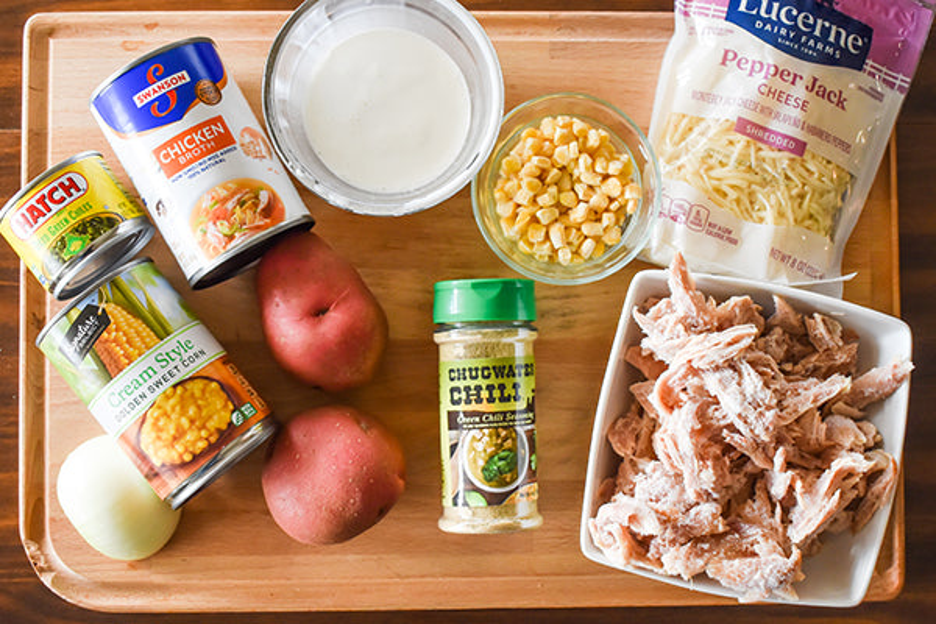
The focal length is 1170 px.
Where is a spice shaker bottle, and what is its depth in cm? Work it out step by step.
Position in the image: (485, 404)
Edges: (482, 280), (489, 532)
Size in pixels = √((489 − 482)² + (532 − 280)²) = 252 px
Real size ≈ 12.7 cm
Depth = focal length × real size ÷ size in pixels = 1170 × 12.7 ÷ 252 = 59.0 cm
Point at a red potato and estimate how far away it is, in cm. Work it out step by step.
Position in the image: (320, 314)
Edges: (280, 242), (358, 386)
Size in pixels = √((358 − 280)² + (386 − 242)²) = 164 px
Real size ≈ 8.2 cm
Depth = focal length × real size ÷ size in pixels = 1170 × 8.2 ÷ 164 = 58.5 cm
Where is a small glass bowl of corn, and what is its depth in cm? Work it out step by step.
Position in the image: (567, 189)
Edges: (535, 278), (601, 100)
Size in pixels = √((601 − 535)² + (278 − 100)²) = 190 px
Real size ≈ 9.9 cm
Depth = focal length × real size ÷ size in pixels = 1170 × 9.9 ÷ 190 = 61.0 cm
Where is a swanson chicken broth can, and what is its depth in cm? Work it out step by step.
Position in the image: (197, 159)
Edges: (144, 56), (253, 259)
Size in pixels = √((253 − 144)² + (259 − 56)²) = 230 px
Real size ≈ 11.1 cm
Depth = focal length × real size ÷ size in pixels = 1170 × 11.1 ÷ 230 = 56.5 cm
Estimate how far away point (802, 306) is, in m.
0.593
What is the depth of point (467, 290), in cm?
57.7
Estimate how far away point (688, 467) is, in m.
0.560
